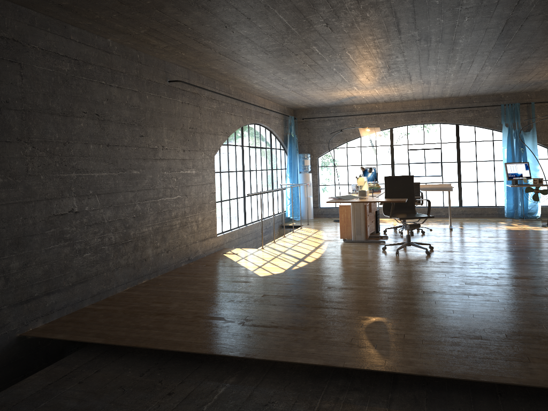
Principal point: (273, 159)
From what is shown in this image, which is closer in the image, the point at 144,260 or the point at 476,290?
the point at 476,290

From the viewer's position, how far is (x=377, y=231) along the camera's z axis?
8.04 meters

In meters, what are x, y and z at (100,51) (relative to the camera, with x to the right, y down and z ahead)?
(-1.68, -1.05, 4.56)

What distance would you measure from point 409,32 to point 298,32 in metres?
1.16

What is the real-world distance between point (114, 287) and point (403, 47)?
13.3 feet

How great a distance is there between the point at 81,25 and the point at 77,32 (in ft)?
0.30

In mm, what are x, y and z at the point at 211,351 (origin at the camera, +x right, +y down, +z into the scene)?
(-407, 1255, 3084)

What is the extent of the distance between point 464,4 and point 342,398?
3.24m

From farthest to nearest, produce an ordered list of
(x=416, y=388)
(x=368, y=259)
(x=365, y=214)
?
(x=365, y=214), (x=368, y=259), (x=416, y=388)

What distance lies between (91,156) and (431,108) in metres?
7.68

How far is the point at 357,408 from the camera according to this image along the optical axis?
2.46 m

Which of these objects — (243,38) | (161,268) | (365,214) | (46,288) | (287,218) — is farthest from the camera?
(287,218)

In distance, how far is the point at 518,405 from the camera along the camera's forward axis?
243 cm

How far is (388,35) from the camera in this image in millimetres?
4888

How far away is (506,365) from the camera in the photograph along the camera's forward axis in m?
2.72

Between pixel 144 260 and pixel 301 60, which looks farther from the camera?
pixel 301 60

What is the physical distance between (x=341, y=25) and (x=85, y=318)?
3.44 m

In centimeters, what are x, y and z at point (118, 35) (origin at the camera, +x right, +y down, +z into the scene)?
(-150, -120, 456)

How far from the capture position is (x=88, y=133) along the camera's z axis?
172 inches

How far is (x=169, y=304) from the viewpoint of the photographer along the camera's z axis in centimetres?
420

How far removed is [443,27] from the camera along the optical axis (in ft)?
15.4

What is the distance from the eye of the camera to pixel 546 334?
3.18 meters
